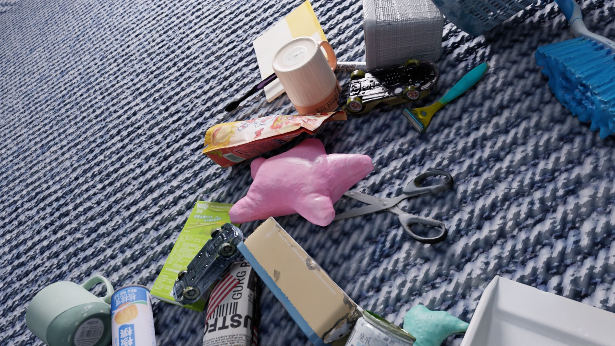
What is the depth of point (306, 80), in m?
0.665
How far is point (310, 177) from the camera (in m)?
0.571
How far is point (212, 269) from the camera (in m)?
0.552
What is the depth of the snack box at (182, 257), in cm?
63.7
